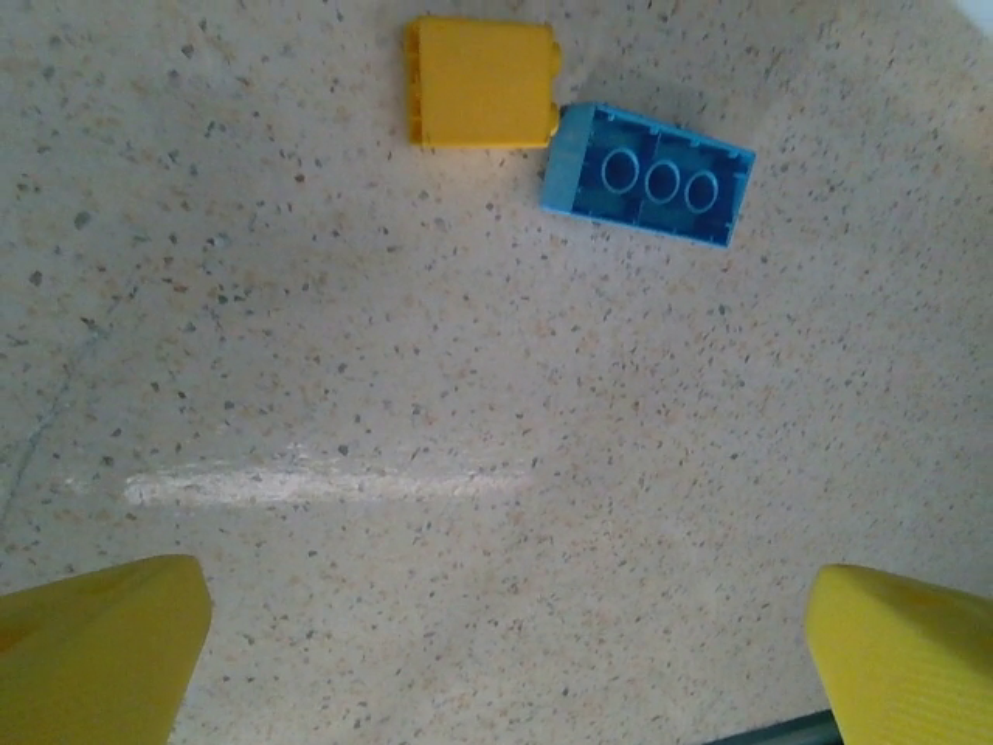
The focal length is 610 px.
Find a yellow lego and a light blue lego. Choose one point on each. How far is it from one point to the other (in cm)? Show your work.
Yellow lego: at (481, 76), depth ≈ 16.0 cm
Light blue lego: at (626, 169), depth ≈ 18.1 cm
Offset across the image ≈ 4.6 cm
Depth offset = 18.1 − 16.0 = 2.1 cm
Straight-line distance = √(offset across the image² + depth offset²) = √(4.6² + 2.1²) = 5.1 cm
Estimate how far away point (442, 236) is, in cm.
18.7
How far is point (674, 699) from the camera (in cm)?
32.6
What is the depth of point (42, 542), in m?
0.172
